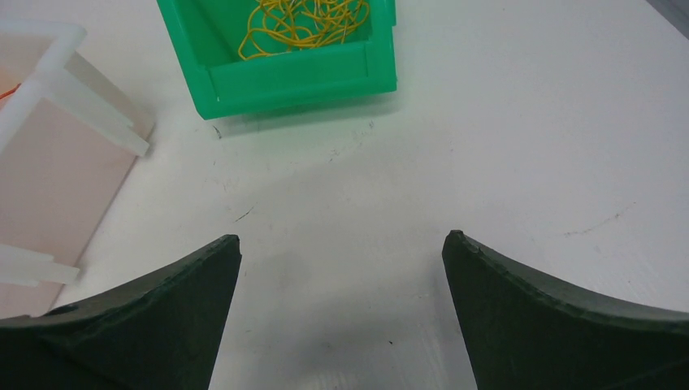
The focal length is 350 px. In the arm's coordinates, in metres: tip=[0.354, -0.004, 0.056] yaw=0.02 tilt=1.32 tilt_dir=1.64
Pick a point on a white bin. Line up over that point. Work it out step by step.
White bin: pixel (75, 129)
Spot straight below the gripper: (359, 264)
Gap right in the picture ≈ -0.151 m
Gap up in the picture ≈ 0.071 m
Picture right, in the arm's axes = (cos(yaw), sin(yaw)) = (cos(0.02), sin(0.02)) = (1.000, 0.020)
Picture up, in the arm's axes = (-sin(yaw), cos(yaw)) = (-0.020, 1.000)
Move = gap right · picture right + gap up · picture up = -0.151 · (1.000, 0.020) + 0.071 · (-0.020, 1.000) = (-0.152, 0.068) m
New position = tip + move = (0.354, -0.004) + (-0.152, 0.068) = (0.202, 0.064) m
Distance to move = √((-0.152)² + 0.068²) = 0.167 m
Already lined up (within 0.02 m)? 0.167 ≥ 0.02, so no
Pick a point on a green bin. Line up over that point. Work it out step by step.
Green bin: pixel (340, 71)
Spot straight below the gripper: (359, 264)
Gap right in the picture ≈ -0.002 m
Gap up in the picture ≈ 0.100 m
Picture right, in the arm's axes = (cos(yaw), sin(yaw)) = (cos(0.02), sin(0.02)) = (1.000, 0.020)
Picture up, in the arm's axes = (-sin(yaw), cos(yaw)) = (-0.020, 1.000)
Move = gap right · picture right + gap up · picture up = -0.002 · (1.000, 0.020) + 0.100 · (-0.020, 1.000) = (-0.004, 0.100) m
New position = tip + move = (0.354, -0.004) + (-0.004, 0.100) = (0.350, 0.096) m
Distance to move = √((-0.004)² + 0.100²) = 0.100 m
Already lined up (within 0.02 m)? 0.100 ≥ 0.02, so no
